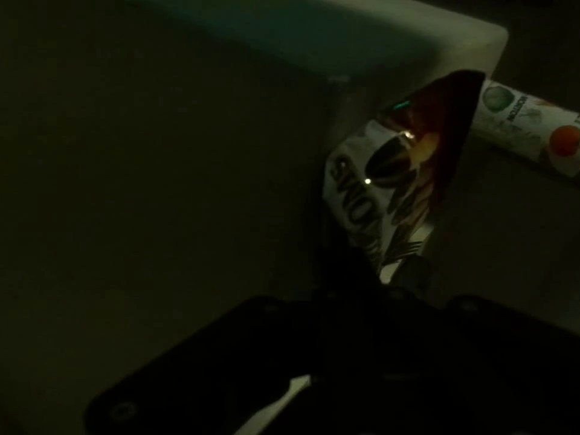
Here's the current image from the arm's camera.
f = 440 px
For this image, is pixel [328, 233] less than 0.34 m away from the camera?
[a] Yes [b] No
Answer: [a] Yes
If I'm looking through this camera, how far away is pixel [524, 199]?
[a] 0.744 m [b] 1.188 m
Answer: [a] 0.744 m
